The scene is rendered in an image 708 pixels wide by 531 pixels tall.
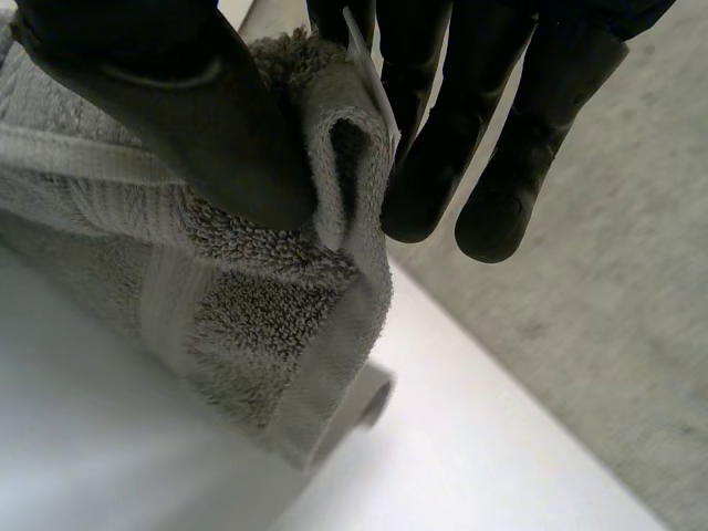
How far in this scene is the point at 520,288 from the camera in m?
0.615

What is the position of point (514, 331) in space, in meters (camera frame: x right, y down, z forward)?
(0.235, 0.099, 0.621)

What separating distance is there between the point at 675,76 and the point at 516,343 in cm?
38.1

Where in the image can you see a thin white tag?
(367, 77)

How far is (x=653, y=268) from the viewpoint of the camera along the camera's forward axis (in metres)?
0.531

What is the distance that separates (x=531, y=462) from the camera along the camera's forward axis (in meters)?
0.489

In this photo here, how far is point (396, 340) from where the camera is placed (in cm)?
53.4

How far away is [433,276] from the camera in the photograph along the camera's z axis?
682mm

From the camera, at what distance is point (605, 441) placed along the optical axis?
0.566 m

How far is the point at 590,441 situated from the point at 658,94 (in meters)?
0.447

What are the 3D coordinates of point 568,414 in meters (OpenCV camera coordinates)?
(0.296, 0.207, 0.588)

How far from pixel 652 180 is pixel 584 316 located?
0.187 metres

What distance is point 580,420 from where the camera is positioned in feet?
1.907

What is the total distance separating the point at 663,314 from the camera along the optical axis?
528 millimetres

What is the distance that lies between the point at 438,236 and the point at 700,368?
14.31 inches
